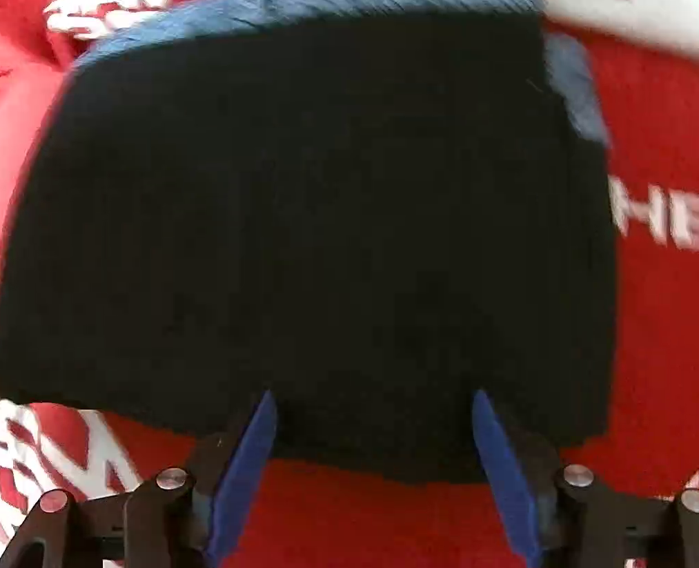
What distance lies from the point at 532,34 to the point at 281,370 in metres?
0.151

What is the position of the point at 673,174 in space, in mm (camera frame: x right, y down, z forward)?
(160, -55, 161)

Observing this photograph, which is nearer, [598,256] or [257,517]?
[598,256]

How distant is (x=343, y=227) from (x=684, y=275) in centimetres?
15.7

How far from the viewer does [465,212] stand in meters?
0.133

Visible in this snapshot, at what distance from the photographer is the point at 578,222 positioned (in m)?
0.129

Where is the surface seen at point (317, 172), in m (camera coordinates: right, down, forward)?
(-0.011, -0.038, 0.143)

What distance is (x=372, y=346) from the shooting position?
0.135m

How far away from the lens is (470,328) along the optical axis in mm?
130

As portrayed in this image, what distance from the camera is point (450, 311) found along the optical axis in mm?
132

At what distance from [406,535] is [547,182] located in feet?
0.504

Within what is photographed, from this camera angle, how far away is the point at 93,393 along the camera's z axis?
5.79 inches

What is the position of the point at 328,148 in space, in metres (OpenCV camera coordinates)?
(-0.008, -0.047, 0.143)

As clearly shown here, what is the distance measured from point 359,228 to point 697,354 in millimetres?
161

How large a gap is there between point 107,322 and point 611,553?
174 mm

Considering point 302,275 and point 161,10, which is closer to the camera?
point 302,275

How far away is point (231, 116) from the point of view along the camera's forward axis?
0.504 feet

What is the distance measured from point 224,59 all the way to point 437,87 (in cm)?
9.2

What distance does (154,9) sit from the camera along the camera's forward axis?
0.710ft

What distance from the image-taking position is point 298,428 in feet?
0.449
